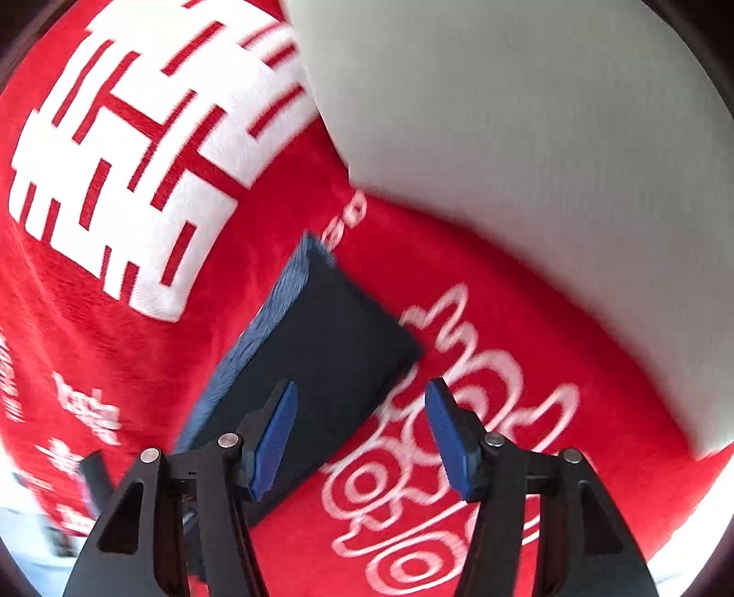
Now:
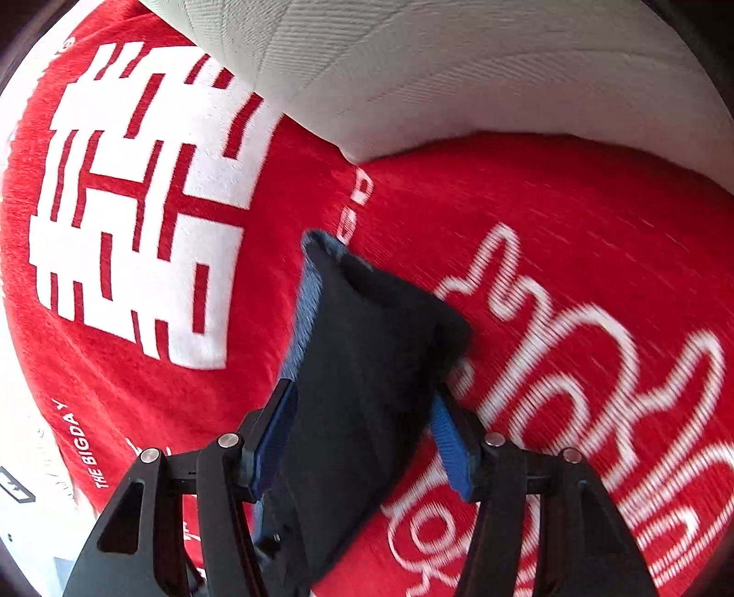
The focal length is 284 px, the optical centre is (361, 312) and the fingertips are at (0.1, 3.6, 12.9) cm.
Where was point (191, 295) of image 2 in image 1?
[170, 249]
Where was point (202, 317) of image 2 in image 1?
[173, 272]
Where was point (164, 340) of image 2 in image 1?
[130, 284]
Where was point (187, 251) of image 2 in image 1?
[182, 207]
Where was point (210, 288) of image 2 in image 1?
[190, 247]
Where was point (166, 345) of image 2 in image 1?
[131, 288]
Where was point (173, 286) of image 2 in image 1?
[156, 235]
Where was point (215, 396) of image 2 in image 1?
[159, 347]
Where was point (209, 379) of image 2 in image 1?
[159, 330]
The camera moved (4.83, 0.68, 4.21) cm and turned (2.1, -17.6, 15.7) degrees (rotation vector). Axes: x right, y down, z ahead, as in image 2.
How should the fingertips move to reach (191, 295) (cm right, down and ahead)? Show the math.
In image 1: (170, 249)
Lens distortion: too large to triangulate
Depth ≈ 25.8 cm
Right of the camera ≈ -17.8 cm
Down from the camera ≈ -1.8 cm
Offset = (right, down, depth) - fingertips = (-17.8, -1.8, 25.8) - (0.1, 3.6, 12.9) = (-17.9, -5.4, 12.9) cm
Is that point where the fingertips would close? no
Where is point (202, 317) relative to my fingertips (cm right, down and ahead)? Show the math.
In image 1: (173, 272)
Lens distortion: too large to triangulate
Depth ≈ 27.1 cm
Right of the camera ≈ -17.1 cm
Down from the camera ≈ 0.5 cm
Offset = (right, down, depth) - fingertips = (-17.1, 0.5, 27.1) - (0.1, 3.6, 12.9) = (-17.2, -3.1, 14.2) cm
Is that point where the fingertips would close? no
